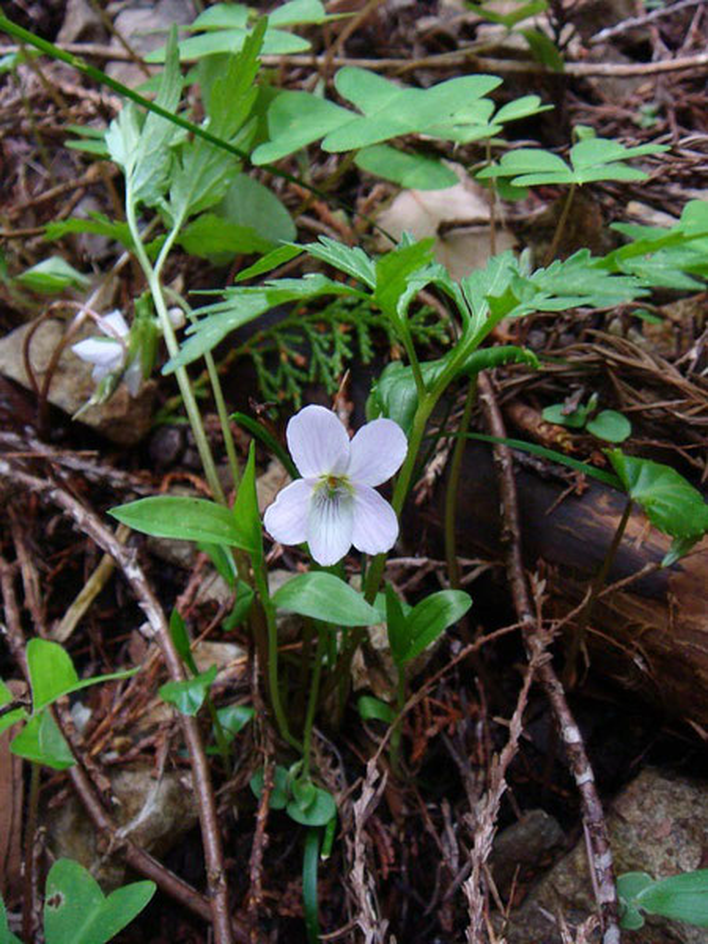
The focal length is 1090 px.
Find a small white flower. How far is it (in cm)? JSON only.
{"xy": [337, 486], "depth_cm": 15.6}
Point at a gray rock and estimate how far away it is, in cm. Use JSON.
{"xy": [134, 817], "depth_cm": 18.5}
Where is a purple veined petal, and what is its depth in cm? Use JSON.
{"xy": [329, 526], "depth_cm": 15.5}
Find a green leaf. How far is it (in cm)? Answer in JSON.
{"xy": [224, 125], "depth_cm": 19.7}
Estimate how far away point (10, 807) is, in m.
0.177
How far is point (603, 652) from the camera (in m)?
0.187
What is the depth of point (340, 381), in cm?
21.5
